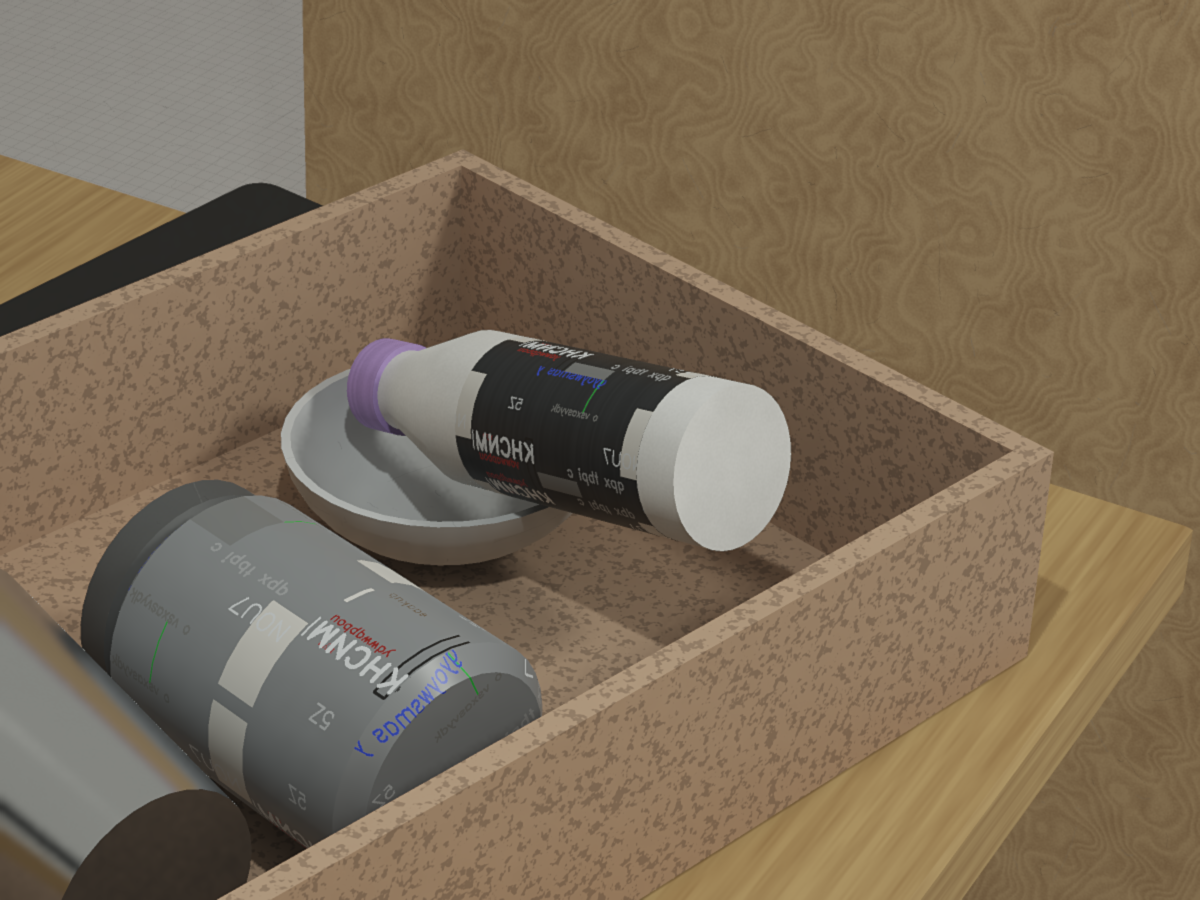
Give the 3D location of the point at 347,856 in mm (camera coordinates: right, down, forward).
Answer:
(-62, 100, 776)

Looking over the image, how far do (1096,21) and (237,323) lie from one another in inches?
16.48

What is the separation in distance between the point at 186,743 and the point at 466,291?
0.910ft

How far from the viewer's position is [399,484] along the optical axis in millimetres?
1040

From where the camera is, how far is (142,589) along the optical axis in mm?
882

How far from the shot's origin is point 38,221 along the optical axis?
1200 millimetres

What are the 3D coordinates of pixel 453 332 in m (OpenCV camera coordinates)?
(-0.052, -0.041, 1.119)

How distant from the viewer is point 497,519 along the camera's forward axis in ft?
3.196

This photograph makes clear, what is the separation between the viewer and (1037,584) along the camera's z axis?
1018 mm

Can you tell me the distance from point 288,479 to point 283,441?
42 mm

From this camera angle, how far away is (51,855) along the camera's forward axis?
0.778 m

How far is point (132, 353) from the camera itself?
3.314 ft

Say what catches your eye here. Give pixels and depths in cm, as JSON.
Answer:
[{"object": "bottle", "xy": [584, 432], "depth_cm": 93.0}]

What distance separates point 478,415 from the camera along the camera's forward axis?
96.2 centimetres

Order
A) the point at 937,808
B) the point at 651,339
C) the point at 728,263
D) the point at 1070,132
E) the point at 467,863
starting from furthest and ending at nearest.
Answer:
the point at 728,263, the point at 1070,132, the point at 651,339, the point at 937,808, the point at 467,863

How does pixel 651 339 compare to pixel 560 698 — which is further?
pixel 651 339

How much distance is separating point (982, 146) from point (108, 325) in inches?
18.36

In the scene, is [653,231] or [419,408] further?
[653,231]
